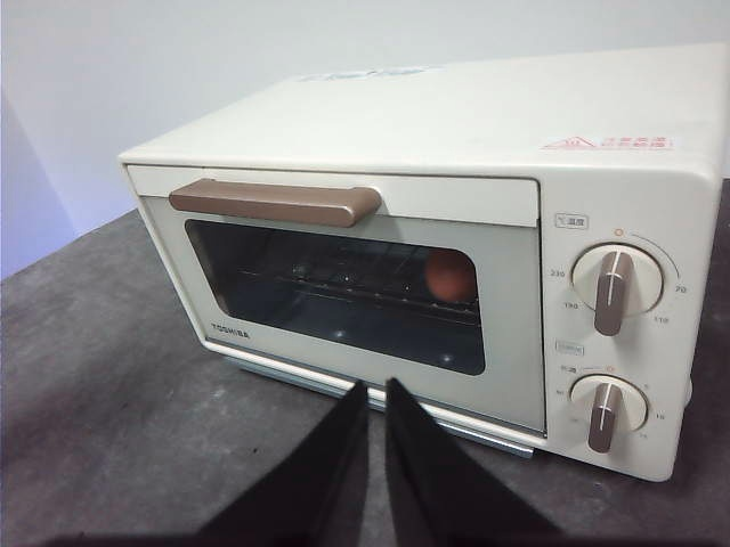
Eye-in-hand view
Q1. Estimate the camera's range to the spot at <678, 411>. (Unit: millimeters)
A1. Roughly 245 mm

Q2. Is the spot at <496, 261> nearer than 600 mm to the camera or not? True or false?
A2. True

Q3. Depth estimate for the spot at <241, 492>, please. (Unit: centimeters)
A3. Roughly 35.0 cm

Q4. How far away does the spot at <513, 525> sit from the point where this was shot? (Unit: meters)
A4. Roughly 0.067 m

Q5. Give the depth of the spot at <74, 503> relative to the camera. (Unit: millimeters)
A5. Roughly 366 mm

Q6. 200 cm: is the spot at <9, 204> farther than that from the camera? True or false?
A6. False

